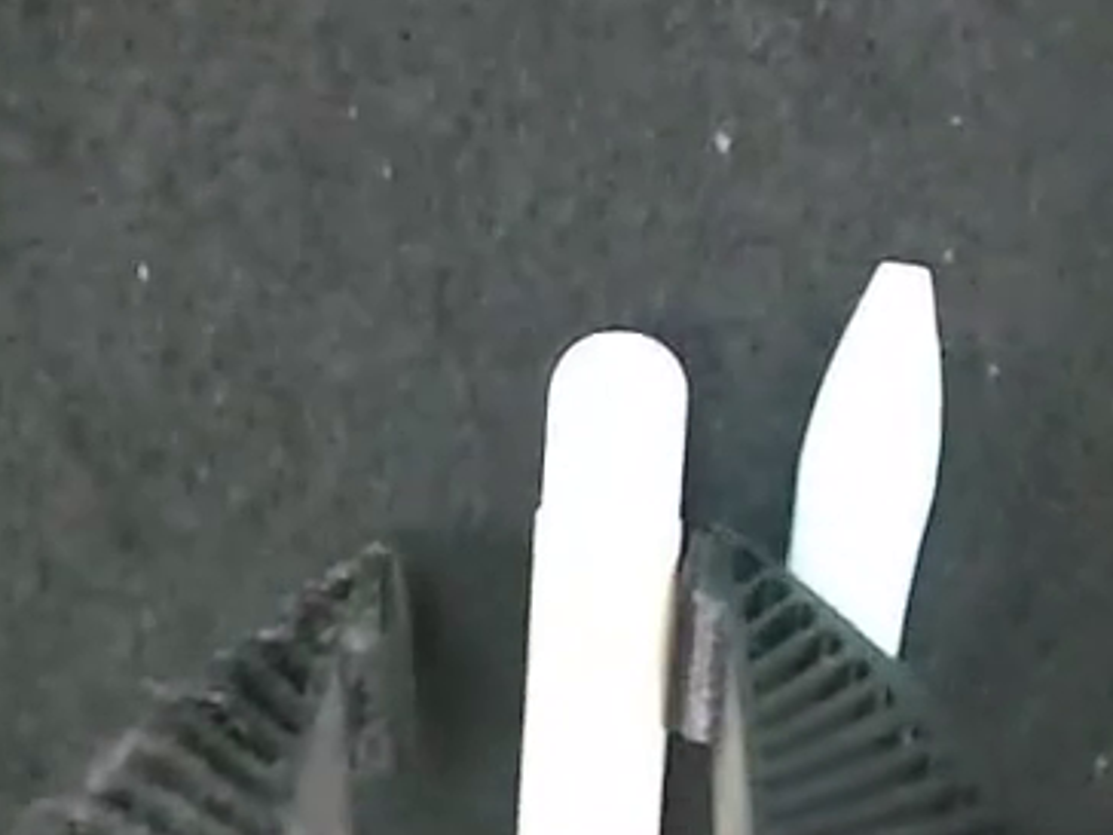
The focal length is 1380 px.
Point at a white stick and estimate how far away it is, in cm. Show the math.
Position in the image: (616, 417)
Opposite edges: (523, 745), (660, 756)
Size in the image = √((660 - 523)² + (756 - 745)²) = 137 px
True size ≈ 1.2 cm
Distance from the camera = focal length × true size / size in the image = 1380 × 1.2 / 137 = 12.1 cm
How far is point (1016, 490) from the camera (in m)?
0.123
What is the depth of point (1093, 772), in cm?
12.8
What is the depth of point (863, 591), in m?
0.123
